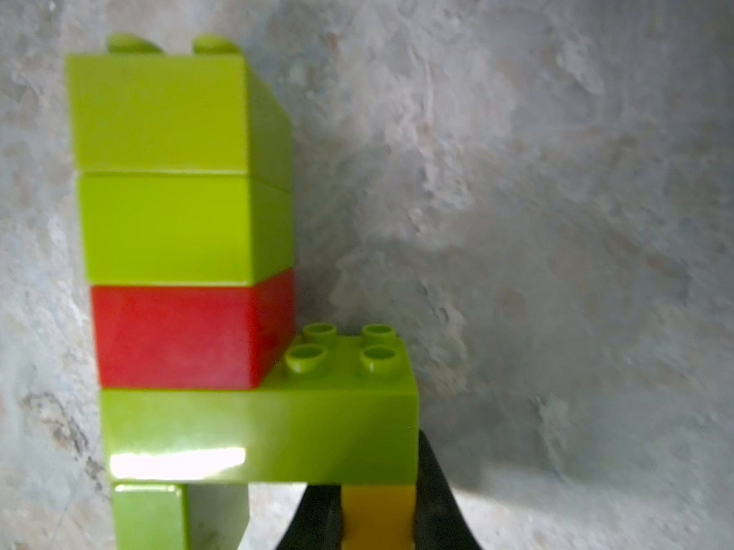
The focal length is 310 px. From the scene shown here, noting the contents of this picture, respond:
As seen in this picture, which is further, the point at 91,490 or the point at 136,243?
the point at 91,490

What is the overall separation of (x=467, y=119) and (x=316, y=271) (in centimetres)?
5.8

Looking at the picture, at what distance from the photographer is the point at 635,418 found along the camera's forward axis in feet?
0.289

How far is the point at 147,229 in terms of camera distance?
0.062m

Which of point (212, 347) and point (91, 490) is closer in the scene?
point (212, 347)

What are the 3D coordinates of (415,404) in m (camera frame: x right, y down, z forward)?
(0.010, 0.025, 0.065)

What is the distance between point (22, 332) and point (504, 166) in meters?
0.173

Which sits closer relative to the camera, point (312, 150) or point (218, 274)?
point (218, 274)

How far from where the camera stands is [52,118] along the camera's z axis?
0.100 meters

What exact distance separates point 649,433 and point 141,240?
0.452ft

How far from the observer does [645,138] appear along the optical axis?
0.077 metres

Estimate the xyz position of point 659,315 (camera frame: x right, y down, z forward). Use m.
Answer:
(0.080, 0.010, 0.083)

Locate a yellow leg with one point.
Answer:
(377, 516)

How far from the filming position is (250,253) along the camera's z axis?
0.207 feet

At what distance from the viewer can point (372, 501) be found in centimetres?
6.8

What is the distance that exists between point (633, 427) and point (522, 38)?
10.5cm

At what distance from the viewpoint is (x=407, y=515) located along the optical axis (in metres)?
0.068

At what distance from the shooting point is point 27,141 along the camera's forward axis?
4.04 inches
